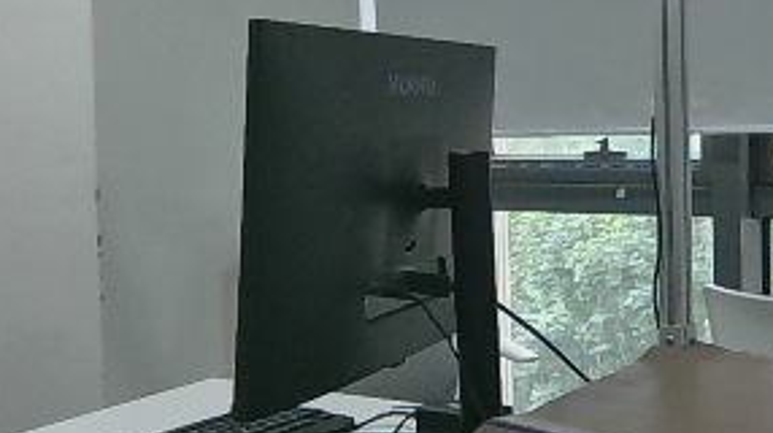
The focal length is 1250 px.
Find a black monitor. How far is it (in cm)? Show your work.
Location: (366, 269)
Edges: (368, 373), (383, 33)
Size in pixels = √((383 − 368)² + (373 − 33)²) = 340 px
Physical size ≈ 31.4 cm
Distance = focal length × physical size / size in pixels = 1250 × 31.4 / 340 = 115.4 cm
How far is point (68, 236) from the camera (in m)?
2.29
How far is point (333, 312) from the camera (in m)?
1.09
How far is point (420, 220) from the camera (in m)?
1.25
